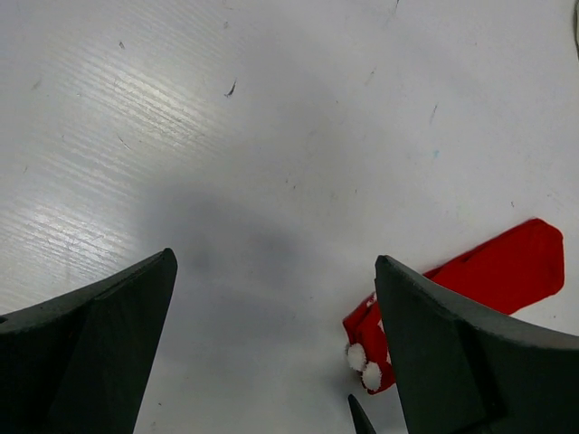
Is the gap between the camera and the surface at [346, 187] smaller than 0.6 metres? -> Yes
how far away is the surface at [502, 304] from the camera in this shot
Round it. -> Approximately 0.34 metres
What's the depth of the surface at [298, 225] in this frame? Round it. -> Approximately 0.27 metres
Depth ordering question: the surface at [431, 142] in front of the surface at [78, 50] relative to the camera? -> No
Depth of the surface at [234, 361] from the viewer? Round it. -> Approximately 0.27 metres
Is the separation between the surface at [85, 410] and the camera under 0.05 metres? -> No
